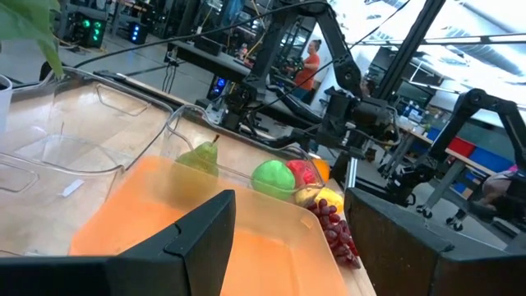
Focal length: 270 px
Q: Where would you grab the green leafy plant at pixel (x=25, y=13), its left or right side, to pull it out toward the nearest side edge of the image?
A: Left
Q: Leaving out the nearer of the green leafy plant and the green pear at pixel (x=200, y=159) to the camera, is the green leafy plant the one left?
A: No
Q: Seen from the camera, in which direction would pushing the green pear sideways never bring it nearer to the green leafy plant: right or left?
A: Right
